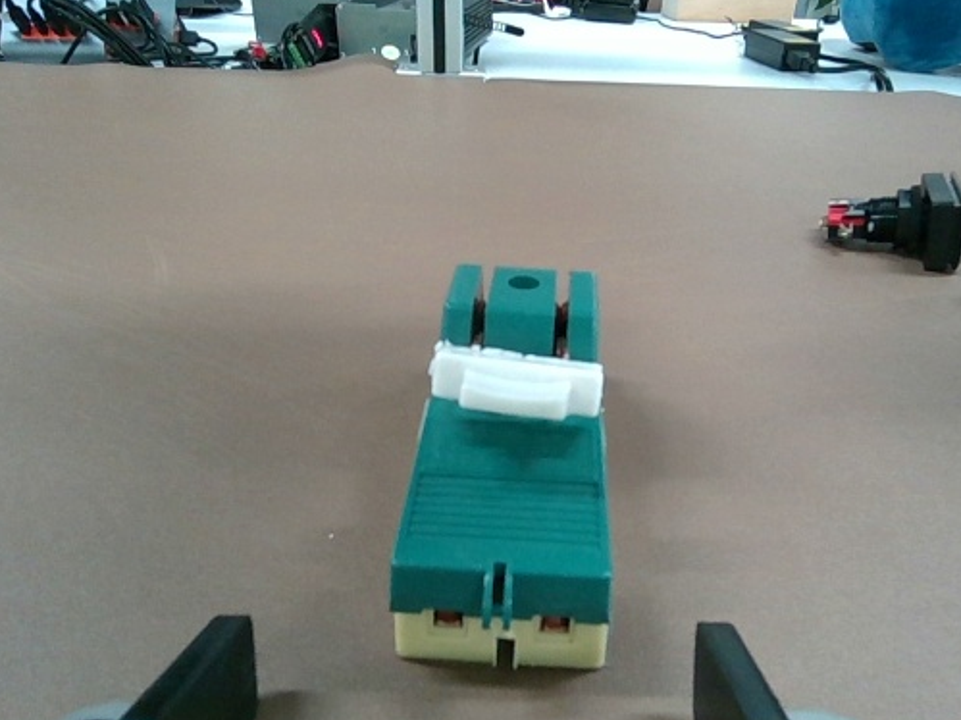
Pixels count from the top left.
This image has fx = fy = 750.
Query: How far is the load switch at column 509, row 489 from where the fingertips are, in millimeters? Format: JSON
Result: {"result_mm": 40}
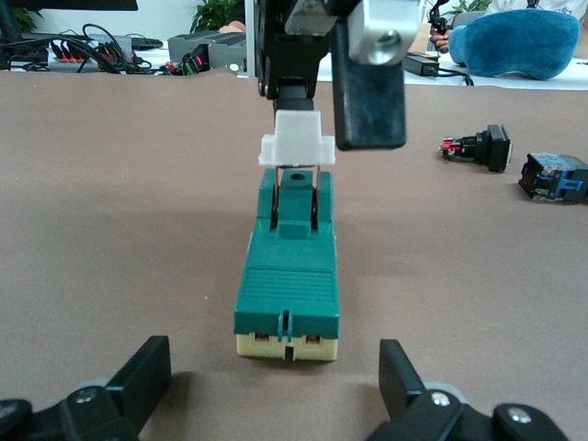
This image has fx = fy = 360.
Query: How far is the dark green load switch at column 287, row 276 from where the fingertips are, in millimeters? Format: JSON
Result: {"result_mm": 40}
